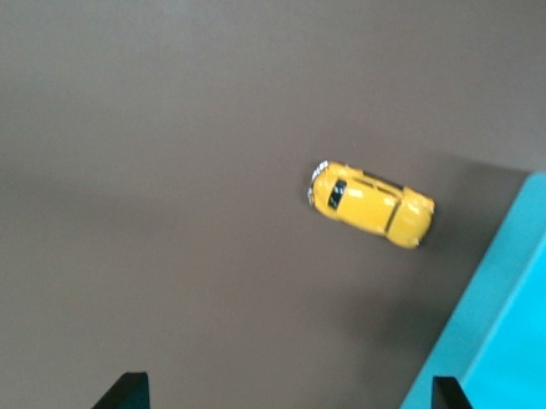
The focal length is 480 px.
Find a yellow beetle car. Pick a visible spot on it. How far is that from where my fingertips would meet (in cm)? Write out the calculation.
Where the fingertips would meet: pixel (294, 387), depth ≈ 16.4 cm
Yellow beetle car: pixel (346, 194), depth ≈ 39.8 cm
Forward = object depth − fingertip depth = 39.8 − 16.4 = 23.4 cm
Right of the fingertips ≈ 2.7 cm
Down from the fingertips ≈ -7.4 cm
Total distance = √(forward² + right² + down²) = √(23.4² + 2.7² + (-7.4)²) = 24.7 cm
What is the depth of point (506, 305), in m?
0.309
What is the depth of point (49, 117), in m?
0.425
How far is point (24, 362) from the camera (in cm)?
47.7
